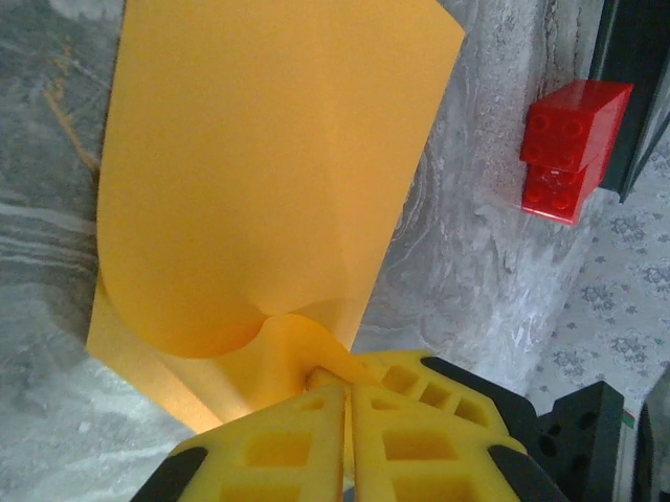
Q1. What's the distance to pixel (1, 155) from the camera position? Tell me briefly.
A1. The camera sees pixel (1, 155) at a depth of 0.06 m.

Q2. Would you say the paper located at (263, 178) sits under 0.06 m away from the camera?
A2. Nope.

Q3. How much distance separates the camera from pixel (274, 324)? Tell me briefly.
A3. Pixel (274, 324) is at a depth of 0.12 m.

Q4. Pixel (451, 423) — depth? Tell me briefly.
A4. The distance between the lens and pixel (451, 423) is 0.07 m.

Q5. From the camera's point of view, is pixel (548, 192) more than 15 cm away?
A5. Yep.

